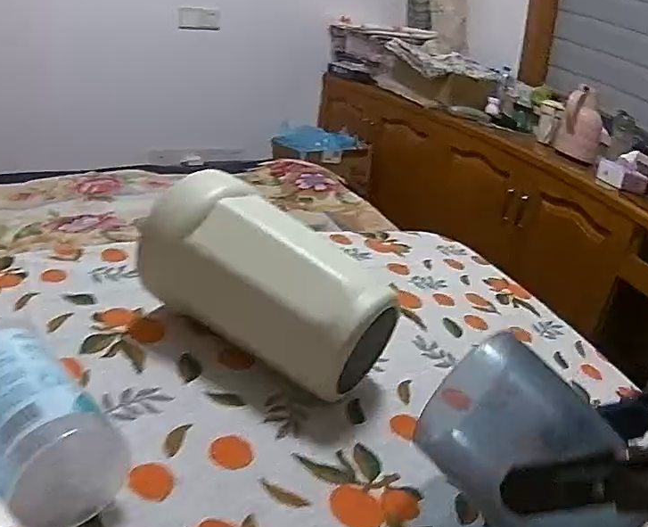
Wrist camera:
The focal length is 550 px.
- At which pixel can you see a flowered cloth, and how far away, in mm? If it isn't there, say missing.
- (69, 210), 1116 mm
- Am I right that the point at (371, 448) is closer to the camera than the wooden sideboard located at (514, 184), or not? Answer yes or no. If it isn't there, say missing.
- Yes.
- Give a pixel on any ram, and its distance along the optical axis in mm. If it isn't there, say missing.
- missing
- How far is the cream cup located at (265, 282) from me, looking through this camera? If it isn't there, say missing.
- 271 mm.
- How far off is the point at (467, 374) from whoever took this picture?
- 214 mm.
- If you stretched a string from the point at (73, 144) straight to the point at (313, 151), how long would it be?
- 936 mm.
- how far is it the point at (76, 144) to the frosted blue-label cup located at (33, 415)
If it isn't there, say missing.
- 2095 mm.
